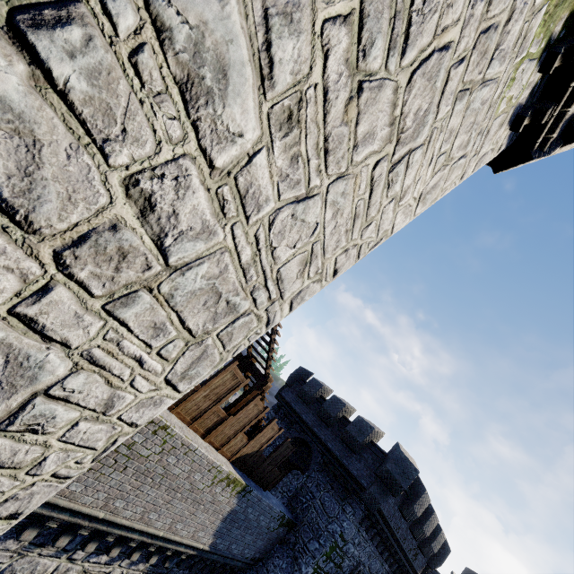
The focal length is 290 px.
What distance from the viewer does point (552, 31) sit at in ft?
14.9

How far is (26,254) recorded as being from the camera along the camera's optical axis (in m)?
1.79

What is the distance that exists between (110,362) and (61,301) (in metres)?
0.90

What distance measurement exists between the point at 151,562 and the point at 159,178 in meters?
13.1

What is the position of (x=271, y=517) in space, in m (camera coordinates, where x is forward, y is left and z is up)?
(13.15, 0.72, -10.58)

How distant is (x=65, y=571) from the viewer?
788 centimetres

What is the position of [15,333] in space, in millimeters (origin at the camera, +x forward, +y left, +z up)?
(2033, 1922, -327)

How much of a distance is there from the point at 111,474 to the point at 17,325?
6.74 meters

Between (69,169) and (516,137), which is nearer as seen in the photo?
(69,169)

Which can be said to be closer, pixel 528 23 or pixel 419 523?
pixel 528 23

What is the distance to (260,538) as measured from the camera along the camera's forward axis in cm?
1341

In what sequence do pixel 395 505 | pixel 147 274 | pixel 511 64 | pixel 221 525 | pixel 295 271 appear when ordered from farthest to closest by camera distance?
pixel 395 505 > pixel 221 525 > pixel 511 64 > pixel 295 271 > pixel 147 274

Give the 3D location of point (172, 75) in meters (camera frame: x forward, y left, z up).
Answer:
(1.73, 0.69, 1.27)

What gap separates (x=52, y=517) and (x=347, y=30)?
1022 cm

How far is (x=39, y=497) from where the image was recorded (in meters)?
3.27

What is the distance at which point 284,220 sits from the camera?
10.3ft

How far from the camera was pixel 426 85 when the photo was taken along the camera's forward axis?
10.9ft

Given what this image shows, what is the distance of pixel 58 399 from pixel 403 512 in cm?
1900

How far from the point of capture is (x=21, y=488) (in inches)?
118

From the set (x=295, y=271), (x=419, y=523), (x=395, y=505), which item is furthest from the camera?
(x=419, y=523)

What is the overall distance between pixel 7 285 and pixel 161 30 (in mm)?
1796

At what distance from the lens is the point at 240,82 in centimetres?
200

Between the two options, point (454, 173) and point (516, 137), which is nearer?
point (454, 173)
